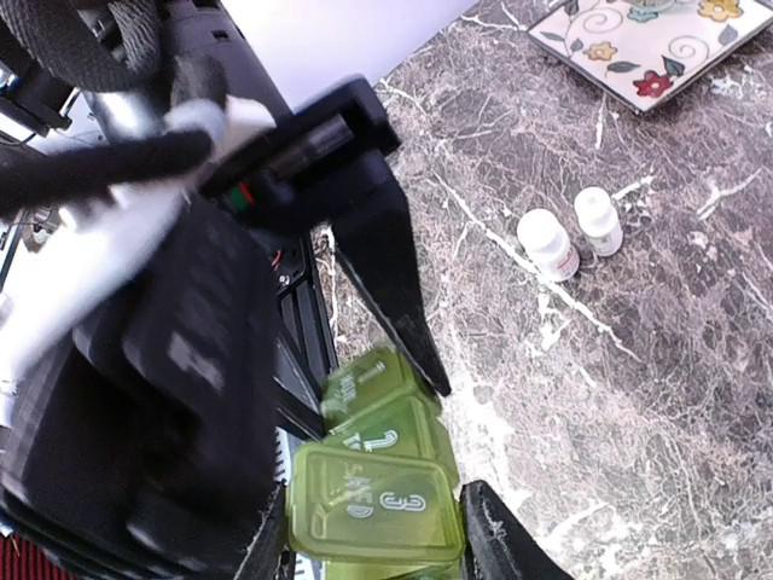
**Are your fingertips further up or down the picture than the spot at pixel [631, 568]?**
Up

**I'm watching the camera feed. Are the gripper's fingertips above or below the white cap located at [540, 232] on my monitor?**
Below

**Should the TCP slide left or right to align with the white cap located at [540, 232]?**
Right

